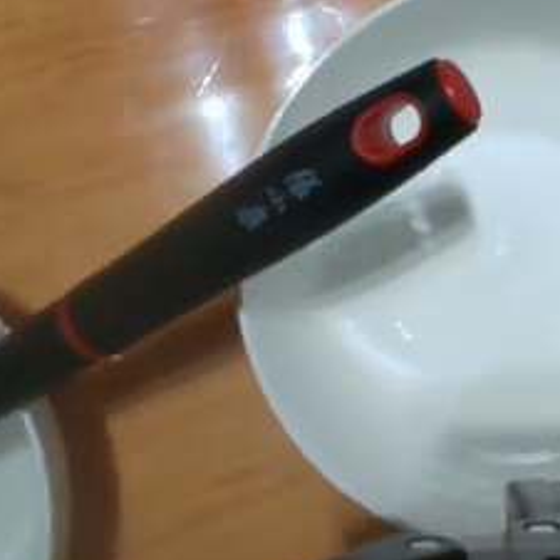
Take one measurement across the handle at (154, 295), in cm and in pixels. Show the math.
Physical span: about 2.1 cm
Endpoints: (128, 254), (171, 321)
Apparent span = sqrt((171 - 128)^2 + (321 - 254)^2) = 80 px
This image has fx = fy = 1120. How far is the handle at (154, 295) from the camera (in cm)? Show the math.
Depth = focal length * physical span / apparent span = 1120 * 2.1 / 80 = 29.4 cm
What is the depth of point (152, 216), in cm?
42.4
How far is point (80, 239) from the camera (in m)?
0.425
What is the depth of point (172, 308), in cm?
30.1
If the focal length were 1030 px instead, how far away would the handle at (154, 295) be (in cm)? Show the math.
Depth = focal length * physical span / apparent span = 1030 * 2.1 / 80 = 27.0 cm
